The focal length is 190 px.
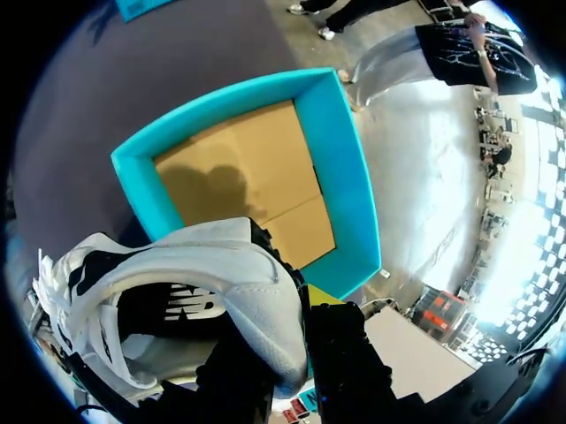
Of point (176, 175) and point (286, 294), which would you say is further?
point (176, 175)

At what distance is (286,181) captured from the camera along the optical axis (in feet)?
1.166

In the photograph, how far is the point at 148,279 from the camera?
0.069 meters

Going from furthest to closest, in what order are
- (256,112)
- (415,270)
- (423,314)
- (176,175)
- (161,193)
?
(423,314), (415,270), (256,112), (176,175), (161,193)

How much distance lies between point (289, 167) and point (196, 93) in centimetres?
23.3

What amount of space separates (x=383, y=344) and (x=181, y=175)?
233.1cm

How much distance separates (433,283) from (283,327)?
4.798 meters

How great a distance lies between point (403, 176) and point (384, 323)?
1.776 meters

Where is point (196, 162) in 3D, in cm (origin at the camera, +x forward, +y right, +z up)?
(27.8, -17.0, 9.5)

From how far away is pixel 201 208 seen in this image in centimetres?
30.4

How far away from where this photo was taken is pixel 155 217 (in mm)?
185

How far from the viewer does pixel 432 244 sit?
2.551m

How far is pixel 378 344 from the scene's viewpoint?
1610 millimetres

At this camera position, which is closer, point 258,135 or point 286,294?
point 286,294

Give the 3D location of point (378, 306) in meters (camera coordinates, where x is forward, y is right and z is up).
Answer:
(2.142, 1.119, -1.219)

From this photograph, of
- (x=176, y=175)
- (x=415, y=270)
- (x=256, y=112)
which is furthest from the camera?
(x=415, y=270)

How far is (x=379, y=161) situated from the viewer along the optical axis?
4.996 feet

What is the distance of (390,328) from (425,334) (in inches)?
18.76

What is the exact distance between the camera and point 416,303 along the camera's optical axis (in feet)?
9.726

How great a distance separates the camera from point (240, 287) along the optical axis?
7.1 cm

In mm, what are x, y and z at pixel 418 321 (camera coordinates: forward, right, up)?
(2819, 2589, -2205)

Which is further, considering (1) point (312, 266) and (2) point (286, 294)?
(1) point (312, 266)

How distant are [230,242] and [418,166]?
2.368m
